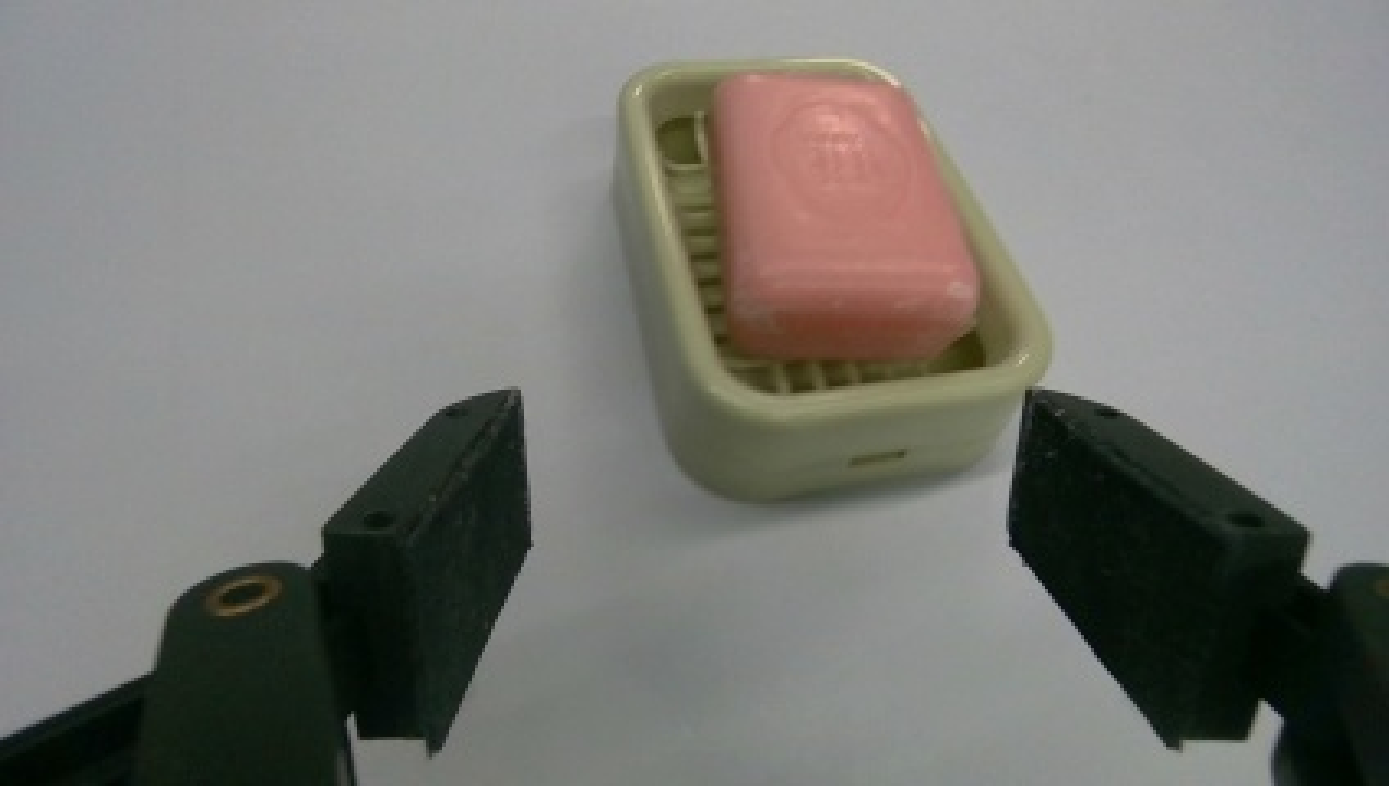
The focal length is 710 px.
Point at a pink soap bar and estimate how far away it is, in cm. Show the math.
Pixel: (837, 211)
Opposite edges: (722, 216), (961, 216)
Apparent span = 961 - 722 = 239 px
Physical span ≈ 5.4 cm
Depth = focal length × physical span / apparent span = 710 × 5.4 / 239 = 16.0 cm
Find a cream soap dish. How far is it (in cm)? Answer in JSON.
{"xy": [820, 440], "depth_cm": 14.6}
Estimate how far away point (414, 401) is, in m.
0.169
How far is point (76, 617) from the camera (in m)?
0.136
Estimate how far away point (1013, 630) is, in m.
0.151
